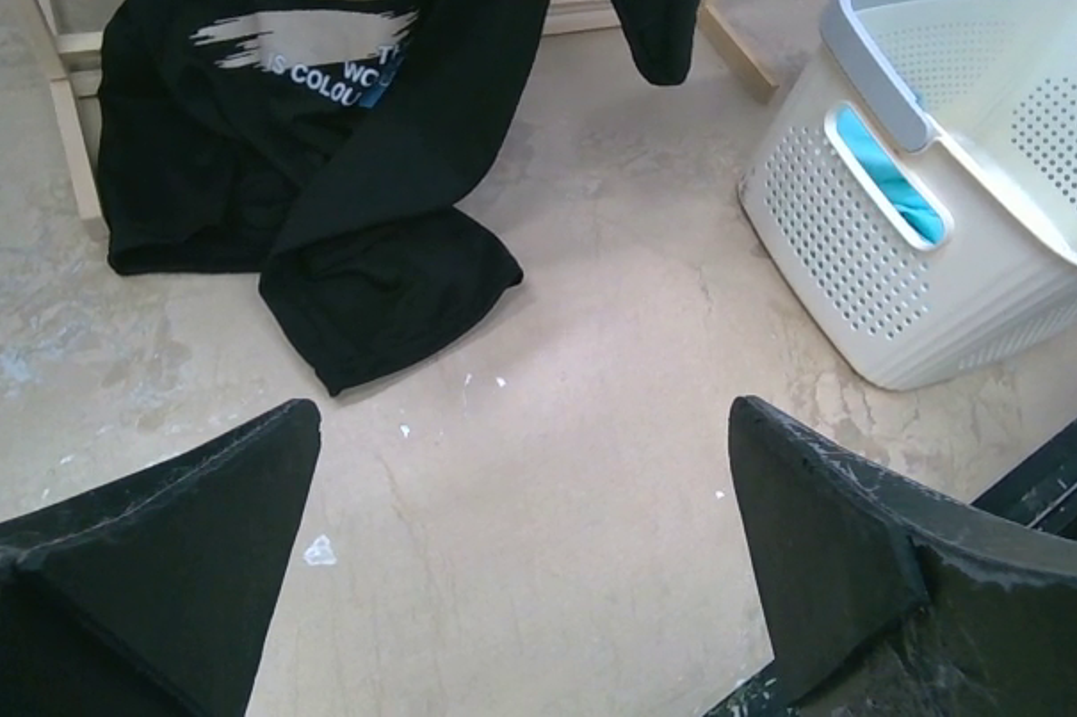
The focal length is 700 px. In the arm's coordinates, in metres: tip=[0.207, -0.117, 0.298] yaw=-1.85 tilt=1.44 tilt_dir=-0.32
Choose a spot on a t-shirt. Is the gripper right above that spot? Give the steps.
T-shirt: pixel (324, 32)
Where the gripper would land: (417, 630)
Offset right in the picture ≈ -0.106 m
Offset up in the picture ≈ 0.337 m
Picture right, in the arm's axes = (cos(yaw), sin(yaw)) = (cos(-1.85), sin(-1.85)) = (-0.276, -0.961)
Picture up, in the arm's axes = (-sin(yaw), cos(yaw)) = (0.961, -0.276)
Move = offset right * picture right + offset up * picture up = -0.106 * (-0.276, -0.961) + 0.337 * (0.961, -0.276) = (0.353, 0.009) m
Goal = tip + move = (0.207, -0.117) + (0.353, 0.009) = (0.560, -0.108) m
Length of the move = sqrt(0.353^2 + 0.009^2) = 0.353 m
Lined up (within 0.02 m)? 0.353 >= 0.02, so no
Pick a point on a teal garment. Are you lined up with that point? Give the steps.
Teal garment: pixel (862, 143)
Where the gripper would land: (417, 630)
Offset right in the picture ≈ 0.264 m
Offset up in the picture ≈ 0.296 m
Picture right, in the arm's axes = (cos(yaw), sin(yaw)) = (cos(-1.85), sin(-1.85)) = (-0.276, -0.961)
Picture up, in the arm's axes = (-sin(yaw), cos(yaw)) = (0.961, -0.276)
Move = offset right * picture right + offset up * picture up = 0.264 * (-0.276, -0.961) + 0.296 * (0.961, -0.276) = (0.212, -0.335) m
Goal = tip + move = (0.207, -0.117) + (0.212, -0.335) = (0.419, -0.452) m
Length of the move = sqrt(0.212^2 + (-0.335)^2) = 0.396 m
Lined up (within 0.02 m)? 0.396 >= 0.02, so no
